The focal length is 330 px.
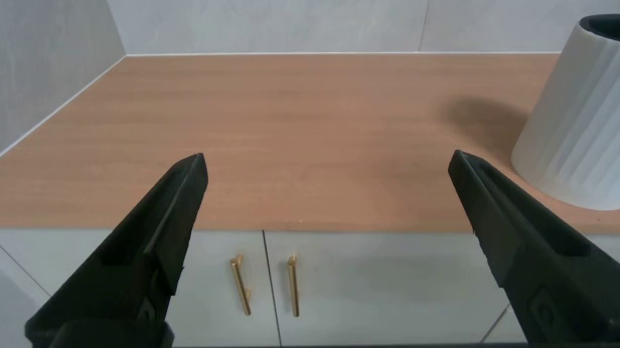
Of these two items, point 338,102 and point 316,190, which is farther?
point 338,102

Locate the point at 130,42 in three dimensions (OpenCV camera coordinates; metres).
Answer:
(-0.479, -0.350, 0.857)

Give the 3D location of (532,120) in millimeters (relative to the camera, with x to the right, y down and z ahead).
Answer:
(306, -74, 448)

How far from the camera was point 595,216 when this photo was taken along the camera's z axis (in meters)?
0.42

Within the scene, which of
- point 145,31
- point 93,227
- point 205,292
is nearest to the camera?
point 93,227

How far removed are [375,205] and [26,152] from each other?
56.2 cm

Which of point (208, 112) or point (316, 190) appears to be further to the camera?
point (208, 112)

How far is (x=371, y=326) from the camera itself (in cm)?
62.8

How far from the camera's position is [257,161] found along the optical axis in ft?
1.63

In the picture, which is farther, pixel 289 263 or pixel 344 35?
pixel 344 35

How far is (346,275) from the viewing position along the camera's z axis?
49.3 cm

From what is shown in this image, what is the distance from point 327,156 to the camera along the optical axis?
0.51 m

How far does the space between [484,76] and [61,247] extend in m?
0.88

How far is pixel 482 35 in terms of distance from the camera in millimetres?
850

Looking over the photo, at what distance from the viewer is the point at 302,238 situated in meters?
0.42

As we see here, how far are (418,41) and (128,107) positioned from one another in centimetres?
71.7

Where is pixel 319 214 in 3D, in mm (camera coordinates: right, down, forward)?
(11, 51, 410)

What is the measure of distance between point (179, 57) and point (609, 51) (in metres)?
0.86

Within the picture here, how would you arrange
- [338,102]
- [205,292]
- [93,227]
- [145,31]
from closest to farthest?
[93,227]
[205,292]
[338,102]
[145,31]

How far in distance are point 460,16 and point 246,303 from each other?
829 millimetres

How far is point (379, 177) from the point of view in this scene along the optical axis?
0.47 meters

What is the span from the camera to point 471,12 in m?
0.81

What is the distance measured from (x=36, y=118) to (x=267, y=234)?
1.720 ft
